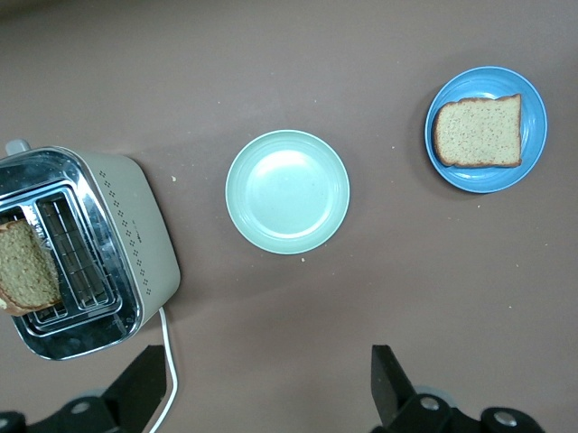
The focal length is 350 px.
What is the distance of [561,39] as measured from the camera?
1.839ft

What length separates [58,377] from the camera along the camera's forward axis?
611 mm

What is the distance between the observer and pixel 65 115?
560 mm

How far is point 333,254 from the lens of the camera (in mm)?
597

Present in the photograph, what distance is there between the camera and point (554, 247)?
1.979 ft

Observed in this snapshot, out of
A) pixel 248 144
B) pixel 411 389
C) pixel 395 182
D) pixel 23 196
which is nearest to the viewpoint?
pixel 411 389

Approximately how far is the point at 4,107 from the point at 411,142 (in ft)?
2.16

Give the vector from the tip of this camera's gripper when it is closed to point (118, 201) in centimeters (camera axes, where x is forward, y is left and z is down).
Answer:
(28.0, 21.0, -8.6)

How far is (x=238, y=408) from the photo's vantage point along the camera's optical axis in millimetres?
628

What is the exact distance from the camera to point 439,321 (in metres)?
0.62

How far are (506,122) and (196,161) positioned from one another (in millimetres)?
502

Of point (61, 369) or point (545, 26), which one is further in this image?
point (61, 369)

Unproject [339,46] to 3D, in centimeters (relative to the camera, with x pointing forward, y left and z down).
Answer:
(55.6, -7.5, -27.8)

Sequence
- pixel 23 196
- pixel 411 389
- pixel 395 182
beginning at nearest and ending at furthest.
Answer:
pixel 411 389
pixel 23 196
pixel 395 182

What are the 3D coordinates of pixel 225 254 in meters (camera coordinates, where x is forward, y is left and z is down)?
(0.594, 0.113, 0.059)

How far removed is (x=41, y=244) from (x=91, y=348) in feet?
0.46

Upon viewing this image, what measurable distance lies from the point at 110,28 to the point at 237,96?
0.22m

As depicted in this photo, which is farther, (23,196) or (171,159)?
(171,159)

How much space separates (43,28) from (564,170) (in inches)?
34.52

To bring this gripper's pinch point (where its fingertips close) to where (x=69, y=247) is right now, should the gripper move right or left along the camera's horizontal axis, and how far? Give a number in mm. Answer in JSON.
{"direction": "left", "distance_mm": 257}

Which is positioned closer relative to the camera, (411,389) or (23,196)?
(411,389)

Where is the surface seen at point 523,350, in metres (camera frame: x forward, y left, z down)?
(0.625, -0.418, 0.235)

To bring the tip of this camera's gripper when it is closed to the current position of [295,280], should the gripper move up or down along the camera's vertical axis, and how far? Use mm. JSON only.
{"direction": "down", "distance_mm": 42}

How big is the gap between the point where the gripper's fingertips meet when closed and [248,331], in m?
0.47

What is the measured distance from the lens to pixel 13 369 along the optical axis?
0.61 m

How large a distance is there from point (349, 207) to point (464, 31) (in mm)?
337

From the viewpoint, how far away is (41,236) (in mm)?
404
